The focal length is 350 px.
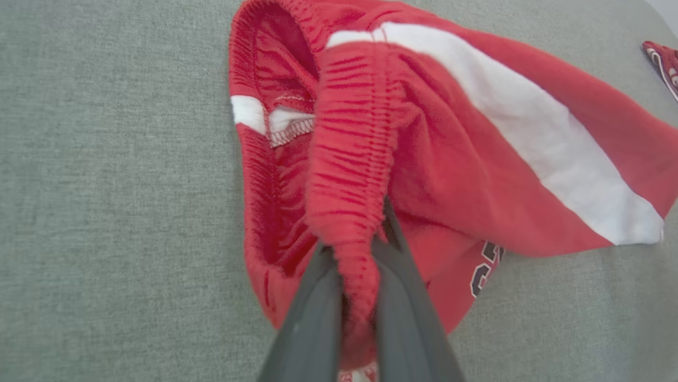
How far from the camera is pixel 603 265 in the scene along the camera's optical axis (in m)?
0.226

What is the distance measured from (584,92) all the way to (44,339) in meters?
0.256

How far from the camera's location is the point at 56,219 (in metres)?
0.140

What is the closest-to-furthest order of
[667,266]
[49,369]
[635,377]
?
[49,369], [635,377], [667,266]

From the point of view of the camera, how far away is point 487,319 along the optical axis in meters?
0.189

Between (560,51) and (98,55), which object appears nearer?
(98,55)

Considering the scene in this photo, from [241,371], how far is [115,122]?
124 mm

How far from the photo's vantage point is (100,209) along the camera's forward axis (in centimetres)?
14.6

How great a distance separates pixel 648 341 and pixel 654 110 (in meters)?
0.230

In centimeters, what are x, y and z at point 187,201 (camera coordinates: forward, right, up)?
(15.6, -6.8, -0.5)

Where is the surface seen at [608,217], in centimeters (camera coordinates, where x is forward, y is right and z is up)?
(22.5, 19.0, -1.9)

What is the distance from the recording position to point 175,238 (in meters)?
0.151

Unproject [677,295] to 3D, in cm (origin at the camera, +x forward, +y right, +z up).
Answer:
(24.6, 27.1, -8.4)

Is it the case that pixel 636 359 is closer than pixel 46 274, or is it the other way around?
pixel 46 274

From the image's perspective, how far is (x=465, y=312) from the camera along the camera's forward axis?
17.5cm

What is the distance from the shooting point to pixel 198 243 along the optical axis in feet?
0.503

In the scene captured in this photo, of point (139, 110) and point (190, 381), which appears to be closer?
point (190, 381)

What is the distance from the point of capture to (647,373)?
219 millimetres

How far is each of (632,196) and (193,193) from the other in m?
0.286

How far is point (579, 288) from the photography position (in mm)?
215

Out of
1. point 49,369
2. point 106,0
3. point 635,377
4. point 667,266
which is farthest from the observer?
point 667,266

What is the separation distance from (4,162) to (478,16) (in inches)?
12.43

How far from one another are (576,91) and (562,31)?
21.8 centimetres
